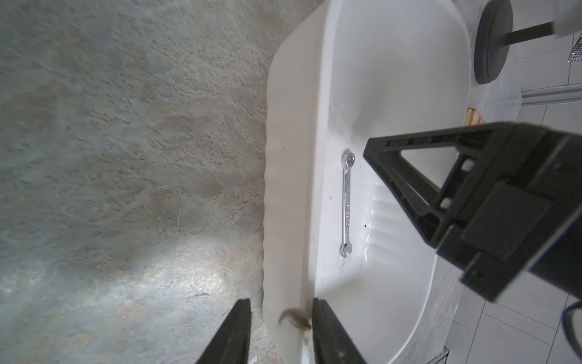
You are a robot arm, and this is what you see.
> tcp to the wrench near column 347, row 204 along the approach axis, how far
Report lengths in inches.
3.7 inches.
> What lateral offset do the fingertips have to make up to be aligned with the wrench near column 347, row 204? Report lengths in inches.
Right 2.2 inches.
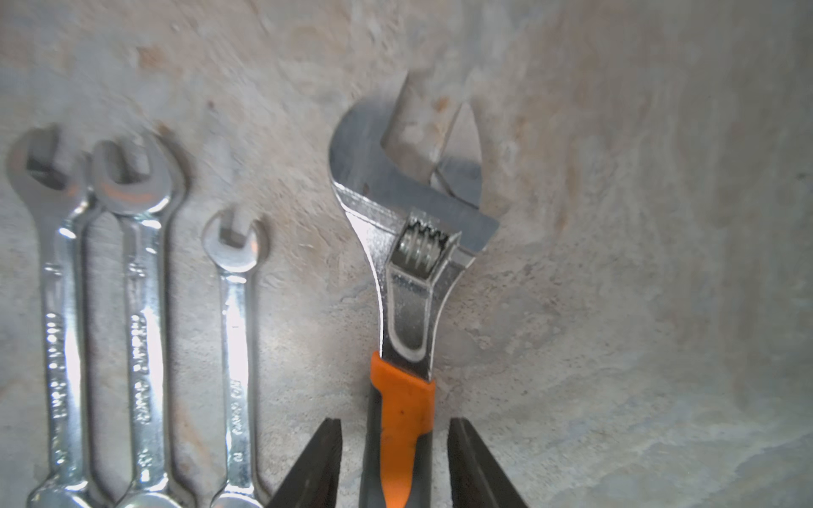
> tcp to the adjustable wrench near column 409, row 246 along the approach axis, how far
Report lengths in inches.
0.9 inches.
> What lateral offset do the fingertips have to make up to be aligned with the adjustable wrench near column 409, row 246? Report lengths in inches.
Right 0.1 inches.
